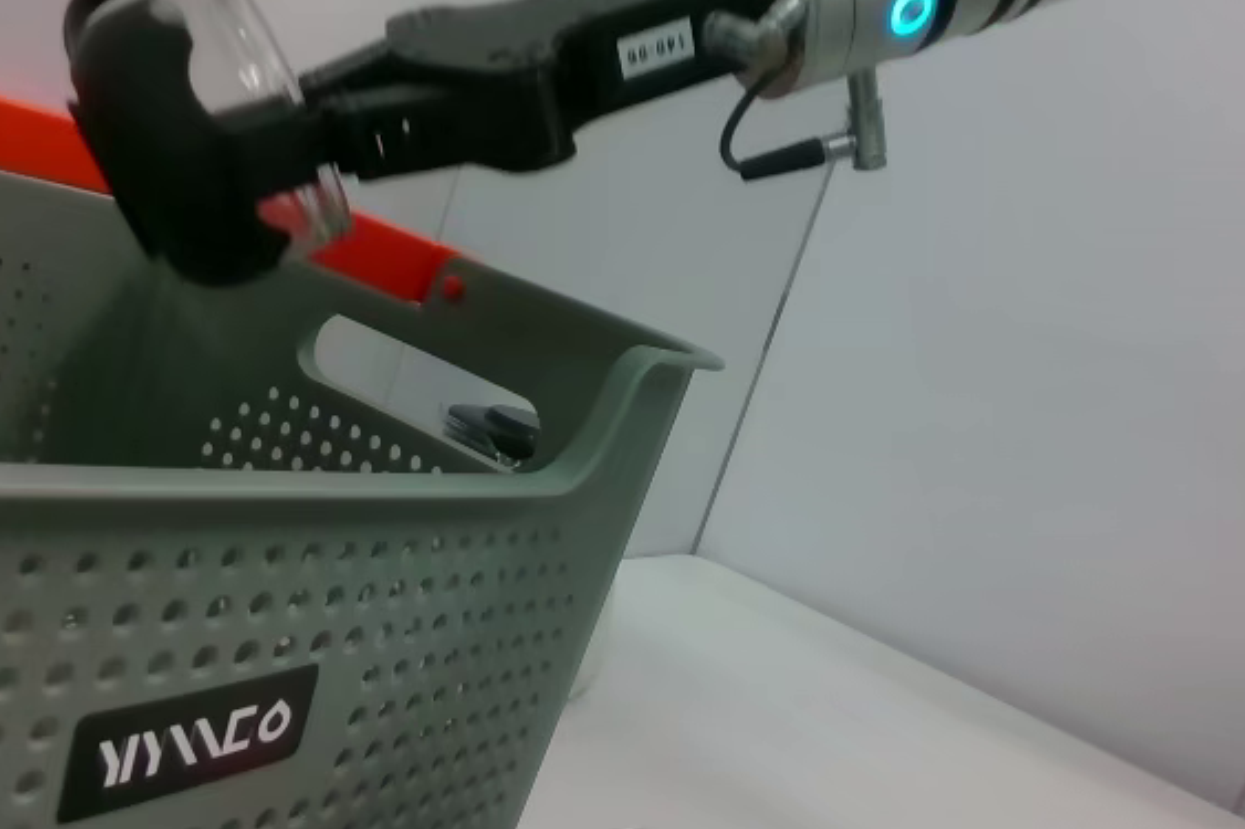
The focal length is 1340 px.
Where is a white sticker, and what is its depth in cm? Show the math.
Location: (644, 51)
Edge pixels: (620, 60), (692, 37)
Size in the image = sqrt((692 - 620)^2 + (60 - 37)^2) = 76 px
Actual size ≈ 2.2 cm
Depth = focal length * actual size / size in the image = 1340 * 2.2 / 76 = 38.8 cm
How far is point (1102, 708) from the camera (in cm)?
87.9
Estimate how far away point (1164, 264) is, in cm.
86.2
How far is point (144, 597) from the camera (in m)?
0.24
